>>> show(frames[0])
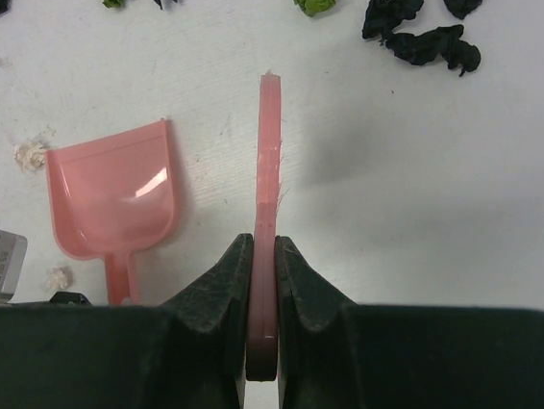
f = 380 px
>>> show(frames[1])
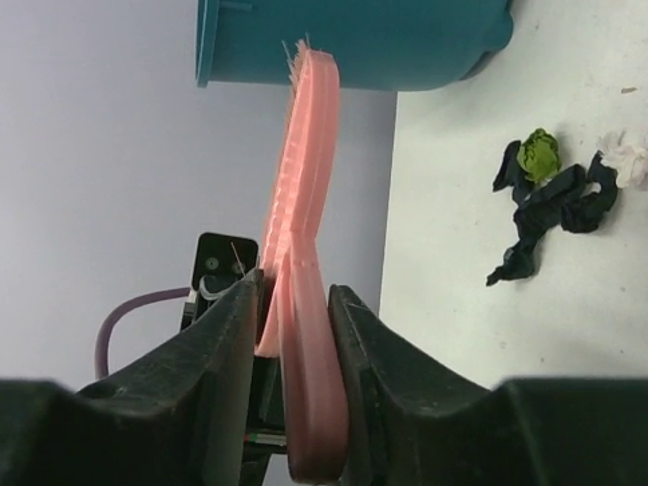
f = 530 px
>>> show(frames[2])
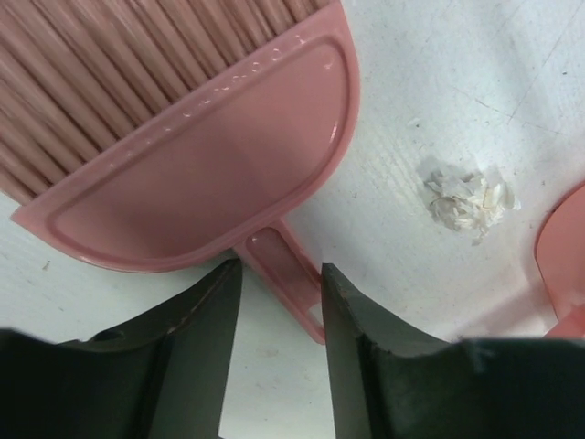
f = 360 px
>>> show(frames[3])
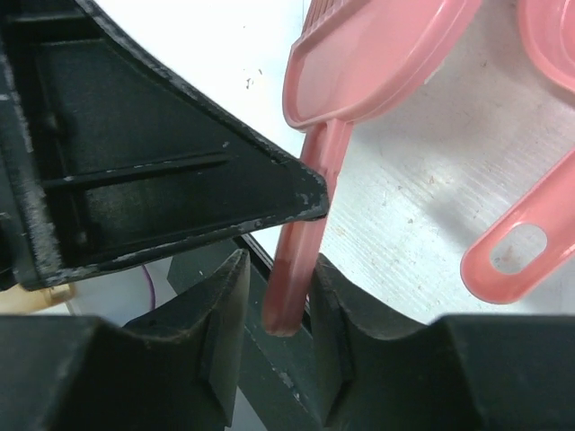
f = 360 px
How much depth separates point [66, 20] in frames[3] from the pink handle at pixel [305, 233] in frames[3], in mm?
38 millimetres.
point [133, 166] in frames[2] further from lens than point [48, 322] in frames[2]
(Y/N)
N.
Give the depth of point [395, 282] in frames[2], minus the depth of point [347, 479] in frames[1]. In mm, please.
78 millimetres.
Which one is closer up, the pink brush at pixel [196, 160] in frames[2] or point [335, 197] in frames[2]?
The pink brush at pixel [196, 160] in frames[2].
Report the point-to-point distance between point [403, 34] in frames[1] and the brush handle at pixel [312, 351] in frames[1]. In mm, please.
401 millimetres.
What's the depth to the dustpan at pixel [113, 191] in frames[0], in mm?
404 millimetres.
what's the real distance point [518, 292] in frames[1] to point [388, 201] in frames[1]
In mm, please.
353 millimetres.
